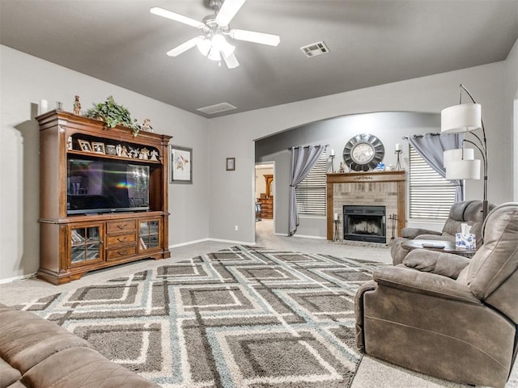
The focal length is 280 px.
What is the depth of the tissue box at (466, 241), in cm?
266.2
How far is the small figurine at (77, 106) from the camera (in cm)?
364.8
